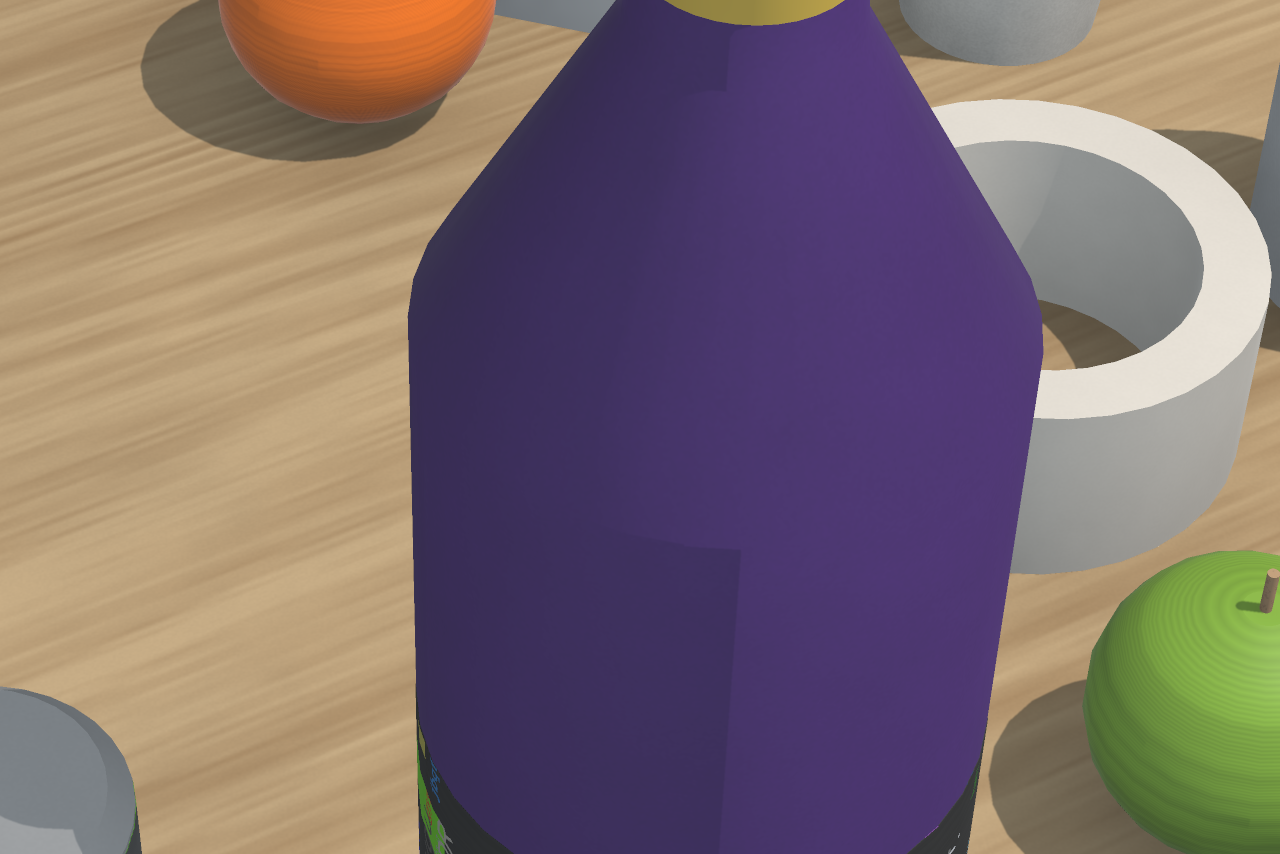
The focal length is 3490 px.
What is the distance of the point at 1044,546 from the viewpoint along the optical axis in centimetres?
76.3

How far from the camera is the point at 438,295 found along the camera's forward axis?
474 millimetres

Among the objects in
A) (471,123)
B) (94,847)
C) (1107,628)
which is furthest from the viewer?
(471,123)

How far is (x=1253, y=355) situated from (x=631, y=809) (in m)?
0.31

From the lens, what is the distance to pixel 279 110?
874mm

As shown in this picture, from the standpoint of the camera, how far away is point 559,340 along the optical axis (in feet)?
1.48

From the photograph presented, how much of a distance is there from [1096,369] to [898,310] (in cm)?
30.2

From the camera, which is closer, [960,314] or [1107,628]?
[960,314]

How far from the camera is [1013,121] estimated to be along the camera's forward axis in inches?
31.67

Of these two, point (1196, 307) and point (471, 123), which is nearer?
point (1196, 307)

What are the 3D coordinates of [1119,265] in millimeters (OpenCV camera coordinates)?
(112, -38, 813)

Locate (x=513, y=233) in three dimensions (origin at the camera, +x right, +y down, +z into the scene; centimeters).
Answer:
(-1.7, -2.5, 45.9)

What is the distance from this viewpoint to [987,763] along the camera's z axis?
73.0 centimetres

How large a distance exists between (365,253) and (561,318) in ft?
1.28

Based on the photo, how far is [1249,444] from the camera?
0.80 meters

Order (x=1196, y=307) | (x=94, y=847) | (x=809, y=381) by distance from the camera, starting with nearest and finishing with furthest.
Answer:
(x=809, y=381), (x=94, y=847), (x=1196, y=307)

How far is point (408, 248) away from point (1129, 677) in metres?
0.23

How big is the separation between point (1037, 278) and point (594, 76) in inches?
15.49

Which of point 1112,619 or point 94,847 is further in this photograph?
point 1112,619

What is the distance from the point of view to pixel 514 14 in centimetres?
90.2

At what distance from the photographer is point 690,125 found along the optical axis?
0.44 meters

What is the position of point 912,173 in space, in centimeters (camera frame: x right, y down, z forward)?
(3.5, -3.3, 45.1)

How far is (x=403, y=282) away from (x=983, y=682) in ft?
1.13
